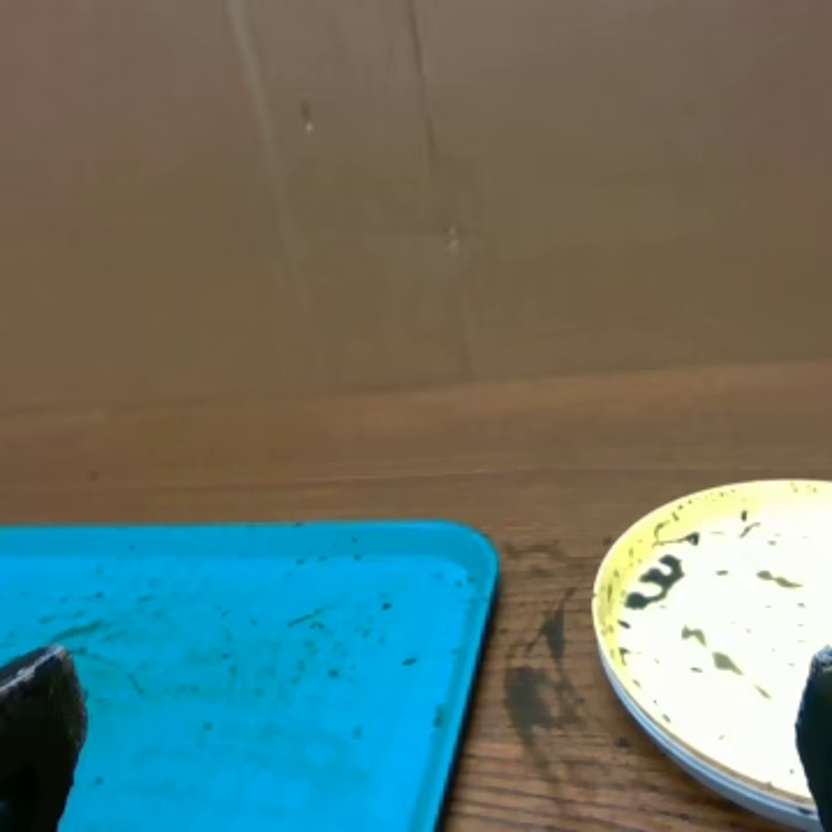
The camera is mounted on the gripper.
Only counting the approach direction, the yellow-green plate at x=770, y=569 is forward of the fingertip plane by 22 centimeters.
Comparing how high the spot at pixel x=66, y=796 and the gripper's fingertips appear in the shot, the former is lower.
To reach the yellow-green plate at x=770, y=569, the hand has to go right.
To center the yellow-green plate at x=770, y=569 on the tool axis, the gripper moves 16 centimeters to the right and 14 centimeters down.
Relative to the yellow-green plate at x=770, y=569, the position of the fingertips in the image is lower.
